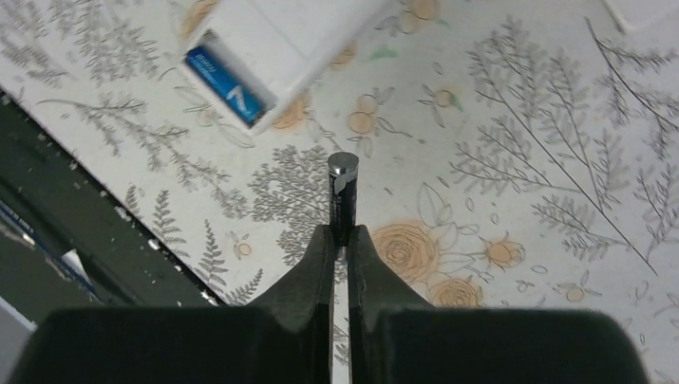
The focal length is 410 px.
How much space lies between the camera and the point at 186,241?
0.25 m

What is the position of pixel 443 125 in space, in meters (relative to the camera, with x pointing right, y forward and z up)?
(0.051, 0.201, 0.033)

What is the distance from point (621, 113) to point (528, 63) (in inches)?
1.98

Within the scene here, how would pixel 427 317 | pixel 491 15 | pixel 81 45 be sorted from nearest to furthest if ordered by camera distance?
pixel 427 317, pixel 491 15, pixel 81 45

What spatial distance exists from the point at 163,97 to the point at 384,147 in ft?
0.39

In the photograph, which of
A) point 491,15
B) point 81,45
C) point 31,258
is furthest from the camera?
point 31,258

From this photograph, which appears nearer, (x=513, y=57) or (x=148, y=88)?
(x=513, y=57)

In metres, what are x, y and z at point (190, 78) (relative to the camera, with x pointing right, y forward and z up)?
(-0.071, 0.195, 0.055)

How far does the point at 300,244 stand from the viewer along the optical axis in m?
0.24

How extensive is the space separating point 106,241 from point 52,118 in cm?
7.8

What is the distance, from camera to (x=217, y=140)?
0.723 ft

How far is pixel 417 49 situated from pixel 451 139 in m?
0.05

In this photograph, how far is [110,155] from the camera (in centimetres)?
23.3

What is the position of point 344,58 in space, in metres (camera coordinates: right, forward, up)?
(0.002, 0.196, 0.064)

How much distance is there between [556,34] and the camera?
17.9 centimetres

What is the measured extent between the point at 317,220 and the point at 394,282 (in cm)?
14.2

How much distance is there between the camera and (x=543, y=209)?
20.9cm

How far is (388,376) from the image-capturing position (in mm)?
32

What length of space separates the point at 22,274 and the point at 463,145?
0.29m

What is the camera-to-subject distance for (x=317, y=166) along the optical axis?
0.22 m

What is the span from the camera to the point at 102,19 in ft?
0.67

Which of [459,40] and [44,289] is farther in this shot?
[44,289]

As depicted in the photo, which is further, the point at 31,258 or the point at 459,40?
the point at 31,258
